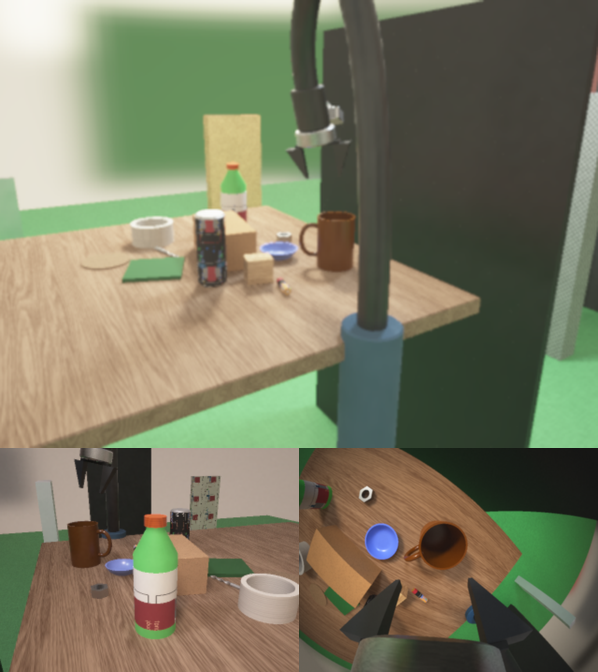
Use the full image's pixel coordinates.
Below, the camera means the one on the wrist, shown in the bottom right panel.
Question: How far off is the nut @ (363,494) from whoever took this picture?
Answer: Estimated at 8.0 inches.

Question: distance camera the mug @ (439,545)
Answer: Around 11.2 inches.

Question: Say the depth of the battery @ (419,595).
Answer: It's roughly 12.1 inches from the lens.

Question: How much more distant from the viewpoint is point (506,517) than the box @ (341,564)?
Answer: By about 39.5 inches.

